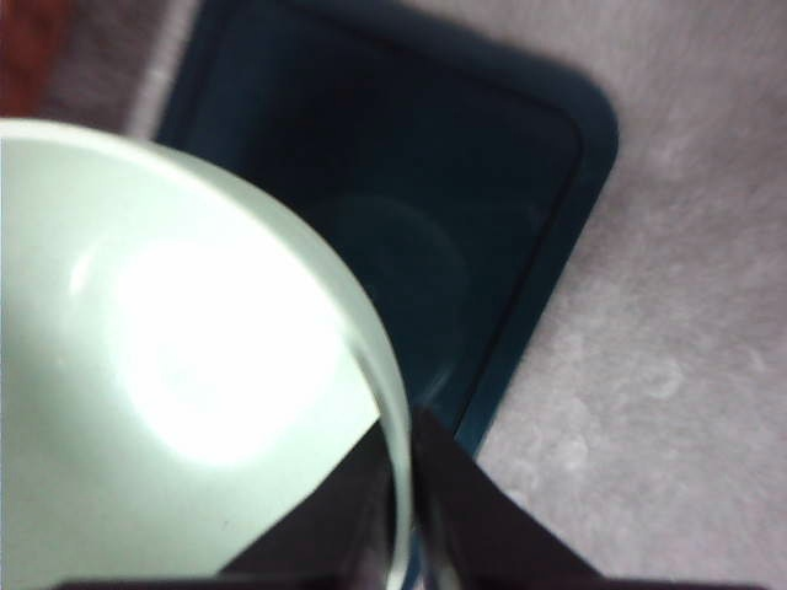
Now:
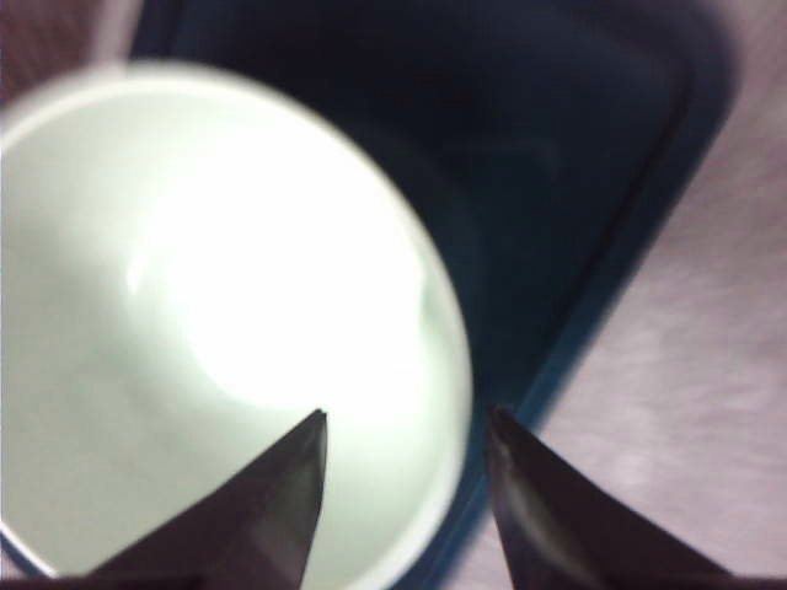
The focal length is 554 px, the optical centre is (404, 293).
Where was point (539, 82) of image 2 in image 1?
[474, 142]
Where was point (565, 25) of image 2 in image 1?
[490, 100]
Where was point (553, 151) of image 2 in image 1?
[489, 193]
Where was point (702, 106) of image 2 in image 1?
[598, 154]
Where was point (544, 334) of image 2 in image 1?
[492, 337]
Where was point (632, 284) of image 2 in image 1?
[560, 294]
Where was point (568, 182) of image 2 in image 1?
[502, 215]
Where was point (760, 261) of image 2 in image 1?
[658, 271]
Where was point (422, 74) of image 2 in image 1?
[387, 139]
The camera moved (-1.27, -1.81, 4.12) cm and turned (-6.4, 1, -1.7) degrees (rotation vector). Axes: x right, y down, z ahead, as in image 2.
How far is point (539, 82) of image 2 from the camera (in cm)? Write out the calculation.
In image 1: (474, 142)
Lens distortion: small
With the camera's turn undone = (474, 142) rotated by (6.4, -1, 1.7) degrees = (472, 76)
Shift in x = 472 − 539 = -67 px
Pixels from centre = 472 − 404 = 68 px
Depth = (focal length × move right − pixels from centre × move ahead) / shift = (554 × (-1.27) − 68 × 4.12) / (-67) = (-703.58 − 280.16) / (-67) = -983.74 / (-67) = 14.7 cm
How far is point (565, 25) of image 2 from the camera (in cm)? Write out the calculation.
In image 1: (490, 100)
Lens distortion: small
With the camera's turn undone = (490, 100) rotated by (6.4, -1, 1.7) degrees = (491, 31)
Shift in x = 491 − 565 = -74 px
Pixels from centre = 491 − 404 = 87 px
Depth = (focal length × move right − pixels from centre × move ahead) / shift = (554 × (-1.27) − 87 × 4.12) / (-74) = (-703.58 − 358.44) / (-74) = -1062.02 / (-74) = 14.4 cm
